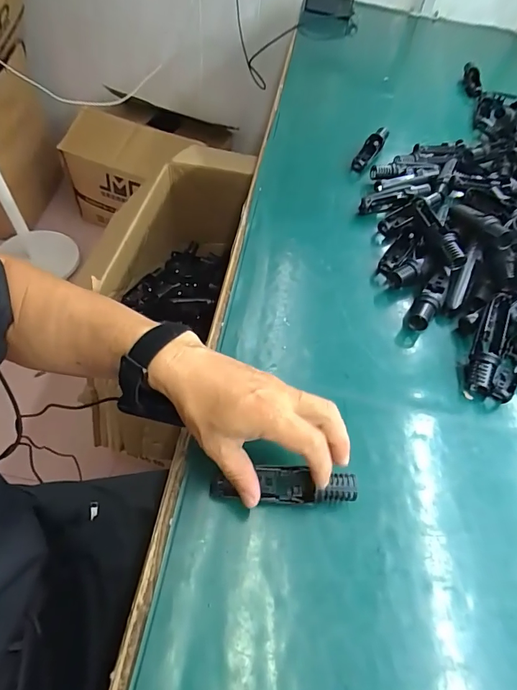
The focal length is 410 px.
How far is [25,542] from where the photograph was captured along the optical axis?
315 mm

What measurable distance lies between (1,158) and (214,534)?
1.886 meters

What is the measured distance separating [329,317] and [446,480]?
21.8cm

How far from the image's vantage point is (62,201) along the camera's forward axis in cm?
172.6

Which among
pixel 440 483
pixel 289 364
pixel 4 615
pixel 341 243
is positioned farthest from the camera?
pixel 341 243

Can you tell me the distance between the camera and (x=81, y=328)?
1.093 ft

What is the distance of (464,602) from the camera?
33.1 centimetres

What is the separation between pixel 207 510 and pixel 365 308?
0.320 m

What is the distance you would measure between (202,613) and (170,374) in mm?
180

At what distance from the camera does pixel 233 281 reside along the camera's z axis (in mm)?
509

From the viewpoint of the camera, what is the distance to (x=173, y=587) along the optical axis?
310 mm

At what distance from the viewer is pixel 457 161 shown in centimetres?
70.8

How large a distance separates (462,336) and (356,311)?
0.132 meters

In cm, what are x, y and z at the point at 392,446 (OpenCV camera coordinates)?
(13.4, 10.1, 40.6)

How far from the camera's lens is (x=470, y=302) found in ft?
1.695

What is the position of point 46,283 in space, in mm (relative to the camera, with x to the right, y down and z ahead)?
(-184, -53, 353)

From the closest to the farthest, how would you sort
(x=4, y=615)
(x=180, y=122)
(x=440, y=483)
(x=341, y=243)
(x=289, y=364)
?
(x=4, y=615)
(x=440, y=483)
(x=289, y=364)
(x=341, y=243)
(x=180, y=122)

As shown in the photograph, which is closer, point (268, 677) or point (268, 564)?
point (268, 677)

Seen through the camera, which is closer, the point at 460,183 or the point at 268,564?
the point at 268,564

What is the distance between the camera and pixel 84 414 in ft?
2.861

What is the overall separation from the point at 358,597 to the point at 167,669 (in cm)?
15.2

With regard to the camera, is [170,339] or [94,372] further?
[94,372]

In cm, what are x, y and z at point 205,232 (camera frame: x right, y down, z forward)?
(-12.8, -27.4, 99.1)
